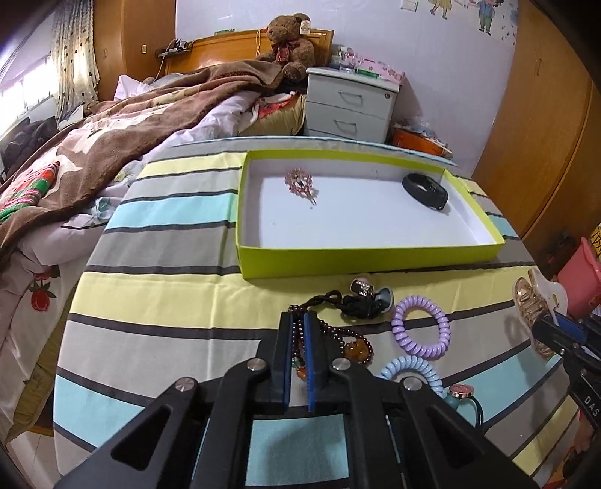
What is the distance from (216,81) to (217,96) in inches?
10.89

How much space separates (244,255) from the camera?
0.481 feet

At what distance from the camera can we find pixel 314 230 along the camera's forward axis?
20.4cm

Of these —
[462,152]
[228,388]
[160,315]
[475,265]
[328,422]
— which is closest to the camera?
[228,388]

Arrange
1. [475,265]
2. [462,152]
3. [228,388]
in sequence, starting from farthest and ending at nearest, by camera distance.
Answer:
[462,152], [475,265], [228,388]

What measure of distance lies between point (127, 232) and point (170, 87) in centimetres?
123.6

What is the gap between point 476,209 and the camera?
222mm

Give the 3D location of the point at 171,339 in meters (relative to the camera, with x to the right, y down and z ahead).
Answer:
(-0.085, 0.055, 0.133)

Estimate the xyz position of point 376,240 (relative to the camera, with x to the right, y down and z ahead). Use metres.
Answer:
(0.073, -0.017, 0.203)

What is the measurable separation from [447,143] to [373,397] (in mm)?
1544

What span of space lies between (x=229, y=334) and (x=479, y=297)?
22.7 cm

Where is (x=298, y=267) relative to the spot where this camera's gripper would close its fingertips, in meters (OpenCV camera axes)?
(0.001, -0.029, 0.030)

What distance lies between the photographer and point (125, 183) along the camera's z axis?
0.352 m

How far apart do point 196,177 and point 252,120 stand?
612mm

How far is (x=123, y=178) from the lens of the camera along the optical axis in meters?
0.355

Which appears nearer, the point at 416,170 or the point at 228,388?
the point at 228,388

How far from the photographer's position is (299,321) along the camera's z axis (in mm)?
128

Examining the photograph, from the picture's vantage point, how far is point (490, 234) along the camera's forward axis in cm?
20.2

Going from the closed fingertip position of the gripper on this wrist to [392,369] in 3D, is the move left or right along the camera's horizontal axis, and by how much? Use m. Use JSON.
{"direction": "right", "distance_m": 0.061}

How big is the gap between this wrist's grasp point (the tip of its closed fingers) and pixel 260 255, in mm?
47

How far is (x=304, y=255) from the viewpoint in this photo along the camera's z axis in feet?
0.493

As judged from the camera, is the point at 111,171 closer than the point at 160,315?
No

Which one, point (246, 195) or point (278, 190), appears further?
point (278, 190)

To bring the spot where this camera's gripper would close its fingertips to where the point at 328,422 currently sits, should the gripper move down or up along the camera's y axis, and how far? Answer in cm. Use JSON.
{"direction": "down", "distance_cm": 6.2}

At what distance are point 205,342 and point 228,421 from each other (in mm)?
95

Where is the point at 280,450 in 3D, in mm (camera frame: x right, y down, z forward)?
(-10, 109, 98)

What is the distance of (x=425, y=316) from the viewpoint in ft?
0.525
